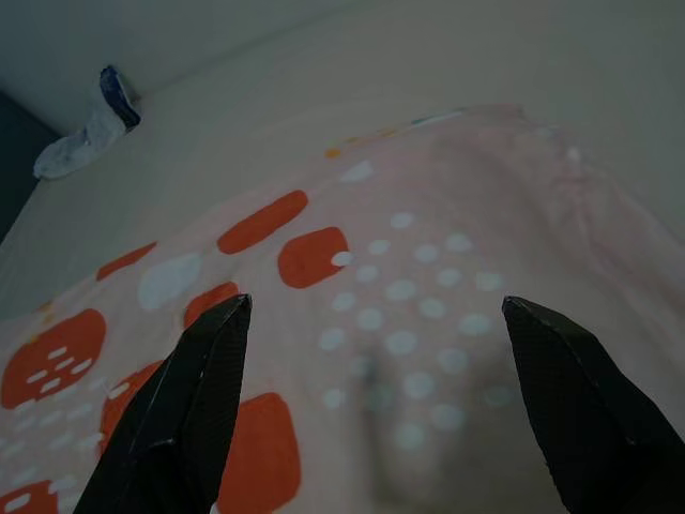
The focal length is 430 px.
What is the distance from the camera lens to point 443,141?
32.4 centimetres

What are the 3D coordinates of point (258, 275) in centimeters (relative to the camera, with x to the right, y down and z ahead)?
(-5.6, 1.6, 28.8)

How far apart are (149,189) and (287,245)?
58.2cm

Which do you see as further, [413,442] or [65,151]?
[65,151]

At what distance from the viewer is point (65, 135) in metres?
1.162

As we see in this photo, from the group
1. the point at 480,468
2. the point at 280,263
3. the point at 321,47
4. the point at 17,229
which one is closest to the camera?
the point at 480,468

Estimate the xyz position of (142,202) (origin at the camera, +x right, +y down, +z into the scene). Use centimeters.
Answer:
(-35.0, -8.4, 76.2)

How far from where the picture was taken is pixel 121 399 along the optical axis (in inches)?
10.73

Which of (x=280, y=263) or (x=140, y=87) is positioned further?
(x=140, y=87)

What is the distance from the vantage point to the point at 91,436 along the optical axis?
26.7 cm

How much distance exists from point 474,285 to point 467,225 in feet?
0.141

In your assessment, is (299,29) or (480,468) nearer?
(480,468)

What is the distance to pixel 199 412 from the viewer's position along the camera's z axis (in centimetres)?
7.3

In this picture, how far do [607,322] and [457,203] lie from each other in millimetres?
106

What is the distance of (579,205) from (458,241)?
0.114m

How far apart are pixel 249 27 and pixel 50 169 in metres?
0.591

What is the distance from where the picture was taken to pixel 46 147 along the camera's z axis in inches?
43.98

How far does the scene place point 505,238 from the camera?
25.8 centimetres

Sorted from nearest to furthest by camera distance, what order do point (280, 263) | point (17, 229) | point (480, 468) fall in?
1. point (480, 468)
2. point (280, 263)
3. point (17, 229)

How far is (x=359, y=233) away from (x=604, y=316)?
143mm

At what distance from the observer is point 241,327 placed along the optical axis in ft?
0.341

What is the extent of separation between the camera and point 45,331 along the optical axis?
346 millimetres

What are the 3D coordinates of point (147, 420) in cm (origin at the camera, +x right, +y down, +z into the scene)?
(-3.0, 2.6, 6.7)
